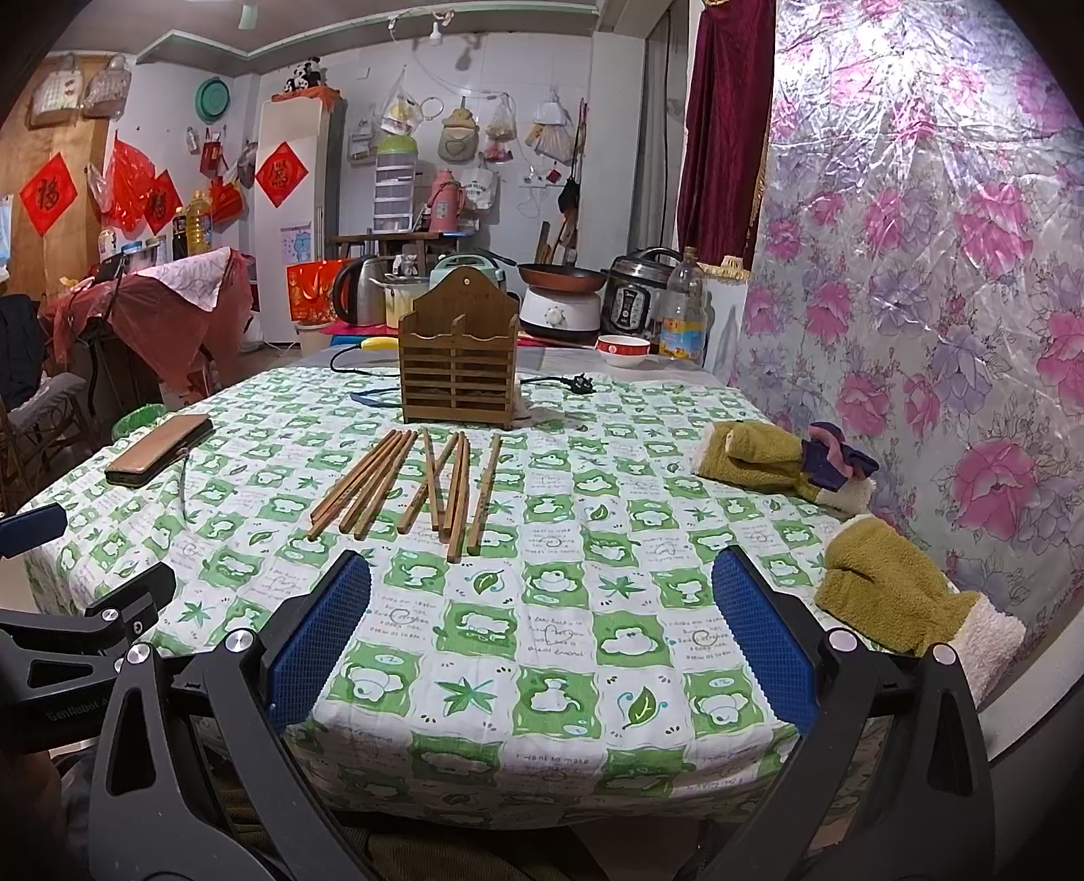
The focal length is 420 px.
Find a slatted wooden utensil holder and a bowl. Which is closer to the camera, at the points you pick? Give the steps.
Slatted wooden utensil holder: pixel (457, 341), depth ~ 48.8 cm
Bowl: pixel (618, 350), depth ~ 89.4 cm
Comparison: 48.8 < 89.4
Closer: slatted wooden utensil holder
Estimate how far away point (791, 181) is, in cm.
57.6
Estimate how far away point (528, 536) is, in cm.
32.3
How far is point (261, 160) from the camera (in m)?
1.802
